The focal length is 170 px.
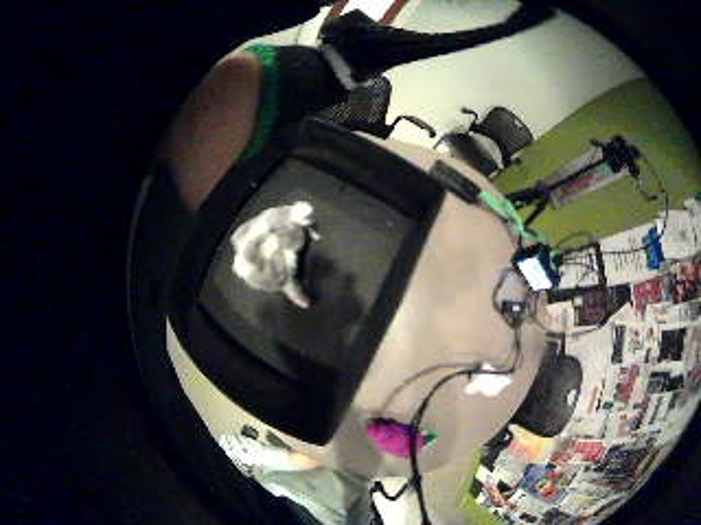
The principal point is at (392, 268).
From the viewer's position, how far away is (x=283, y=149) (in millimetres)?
307

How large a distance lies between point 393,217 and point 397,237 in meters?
0.048

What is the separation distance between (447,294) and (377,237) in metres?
0.198

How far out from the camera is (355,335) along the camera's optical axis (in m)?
0.299

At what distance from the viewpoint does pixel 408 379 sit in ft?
0.961

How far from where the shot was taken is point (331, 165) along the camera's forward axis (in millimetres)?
326

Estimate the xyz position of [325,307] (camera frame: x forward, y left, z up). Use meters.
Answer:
(0.296, 0.126, -0.074)

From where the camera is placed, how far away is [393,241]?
0.356 metres

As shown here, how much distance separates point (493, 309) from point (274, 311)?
0.496 meters

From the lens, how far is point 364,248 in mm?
338

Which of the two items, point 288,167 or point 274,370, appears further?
point 288,167

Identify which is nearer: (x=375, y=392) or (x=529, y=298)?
(x=375, y=392)

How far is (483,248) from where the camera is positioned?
413mm

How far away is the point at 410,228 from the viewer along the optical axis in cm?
36.9

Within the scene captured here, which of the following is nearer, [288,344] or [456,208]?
[288,344]

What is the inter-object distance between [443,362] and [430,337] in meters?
0.065

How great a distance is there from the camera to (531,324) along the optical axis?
15.37 inches

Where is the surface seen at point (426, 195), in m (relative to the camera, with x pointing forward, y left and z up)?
(0.292, -0.064, 0.136)

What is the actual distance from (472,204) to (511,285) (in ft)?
0.864

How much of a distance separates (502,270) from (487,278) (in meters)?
0.072

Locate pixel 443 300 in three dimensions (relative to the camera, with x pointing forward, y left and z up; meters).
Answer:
(0.351, -0.113, -0.071)
